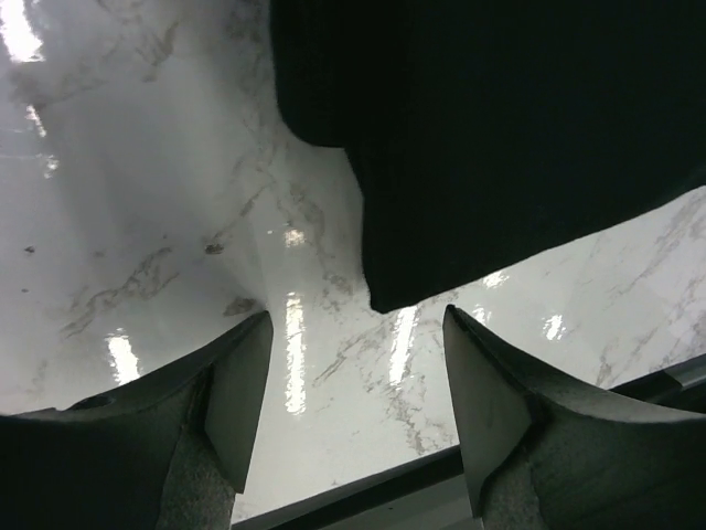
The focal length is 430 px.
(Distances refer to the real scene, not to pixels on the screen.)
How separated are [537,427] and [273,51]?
0.10 m

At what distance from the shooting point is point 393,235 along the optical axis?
150 millimetres

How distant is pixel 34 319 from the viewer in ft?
0.39

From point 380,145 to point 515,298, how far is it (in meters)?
0.11

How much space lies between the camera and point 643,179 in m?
0.19

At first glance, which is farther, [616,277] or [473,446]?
[616,277]

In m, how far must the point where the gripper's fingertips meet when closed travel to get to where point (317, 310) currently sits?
0.02

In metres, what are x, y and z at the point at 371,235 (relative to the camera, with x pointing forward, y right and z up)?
(0.147, 0.004, 0.011)

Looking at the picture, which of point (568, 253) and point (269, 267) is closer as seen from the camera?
point (269, 267)

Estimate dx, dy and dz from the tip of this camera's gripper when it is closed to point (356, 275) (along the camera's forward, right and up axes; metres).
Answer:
(0.009, 0.001, 0.015)

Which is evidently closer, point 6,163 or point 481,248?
point 6,163

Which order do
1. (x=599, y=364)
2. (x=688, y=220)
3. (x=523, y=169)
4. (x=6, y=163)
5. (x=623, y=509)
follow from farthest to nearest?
(x=599, y=364) → (x=688, y=220) → (x=523, y=169) → (x=6, y=163) → (x=623, y=509)

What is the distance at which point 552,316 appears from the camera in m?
0.23

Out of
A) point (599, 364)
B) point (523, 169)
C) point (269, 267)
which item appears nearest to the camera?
point (269, 267)

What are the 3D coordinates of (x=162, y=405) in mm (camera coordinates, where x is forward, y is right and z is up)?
(72, -33, -23)

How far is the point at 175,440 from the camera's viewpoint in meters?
0.07

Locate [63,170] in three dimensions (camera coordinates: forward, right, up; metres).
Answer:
(0.103, -0.071, 0.023)

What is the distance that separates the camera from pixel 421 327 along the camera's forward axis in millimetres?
189

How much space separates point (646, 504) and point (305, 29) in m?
0.11

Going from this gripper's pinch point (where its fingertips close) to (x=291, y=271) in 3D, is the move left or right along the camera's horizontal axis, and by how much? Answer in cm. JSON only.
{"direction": "left", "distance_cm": 2.1}

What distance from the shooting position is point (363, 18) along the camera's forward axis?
10.8 cm

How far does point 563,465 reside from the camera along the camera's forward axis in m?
0.06

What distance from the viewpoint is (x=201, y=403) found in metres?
0.09

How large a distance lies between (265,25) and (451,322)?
99mm

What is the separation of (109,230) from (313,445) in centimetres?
14.0

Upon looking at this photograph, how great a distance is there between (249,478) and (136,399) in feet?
0.48

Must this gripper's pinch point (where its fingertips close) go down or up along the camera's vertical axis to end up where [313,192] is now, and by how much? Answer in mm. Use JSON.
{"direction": "up", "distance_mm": 41}
